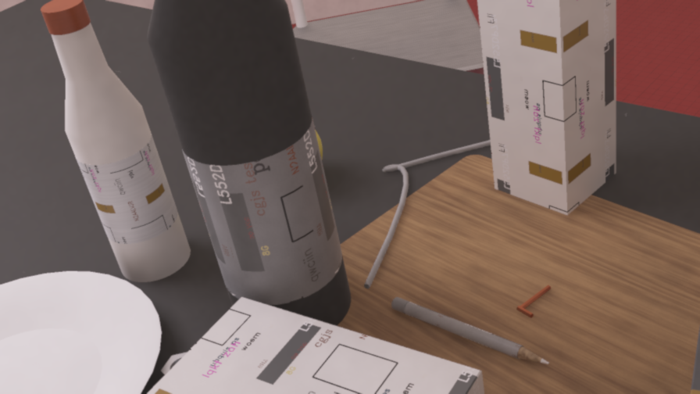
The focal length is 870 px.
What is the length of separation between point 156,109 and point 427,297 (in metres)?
0.475

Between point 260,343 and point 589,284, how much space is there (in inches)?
9.49

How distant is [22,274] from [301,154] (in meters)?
0.337

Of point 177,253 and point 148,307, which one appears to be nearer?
point 148,307

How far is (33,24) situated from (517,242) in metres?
0.914

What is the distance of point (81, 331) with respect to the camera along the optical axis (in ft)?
2.208

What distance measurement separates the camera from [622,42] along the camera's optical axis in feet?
9.250

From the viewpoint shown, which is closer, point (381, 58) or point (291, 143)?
point (291, 143)

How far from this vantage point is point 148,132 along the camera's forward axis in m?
0.676

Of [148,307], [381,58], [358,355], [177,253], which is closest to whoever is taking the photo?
[358,355]

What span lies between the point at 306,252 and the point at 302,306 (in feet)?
0.144

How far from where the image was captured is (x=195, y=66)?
0.505 metres

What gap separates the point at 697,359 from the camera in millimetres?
447

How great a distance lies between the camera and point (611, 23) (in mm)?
654

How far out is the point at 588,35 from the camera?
0.637 metres

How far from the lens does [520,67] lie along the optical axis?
2.145ft

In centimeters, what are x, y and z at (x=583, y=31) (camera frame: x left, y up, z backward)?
(-16.9, 11.9, -63.1)

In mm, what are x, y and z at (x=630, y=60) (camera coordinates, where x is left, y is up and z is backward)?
(-869, 423, -2710)

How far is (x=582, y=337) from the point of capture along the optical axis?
1.918 ft

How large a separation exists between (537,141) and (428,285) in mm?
142

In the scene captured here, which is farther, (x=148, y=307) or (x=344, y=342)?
(x=148, y=307)

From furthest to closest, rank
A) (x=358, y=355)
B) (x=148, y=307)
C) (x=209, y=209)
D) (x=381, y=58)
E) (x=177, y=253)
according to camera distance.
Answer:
(x=381, y=58) → (x=177, y=253) → (x=148, y=307) → (x=209, y=209) → (x=358, y=355)

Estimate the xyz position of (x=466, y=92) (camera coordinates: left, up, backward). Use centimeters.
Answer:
(-11.9, 10.7, -89.8)
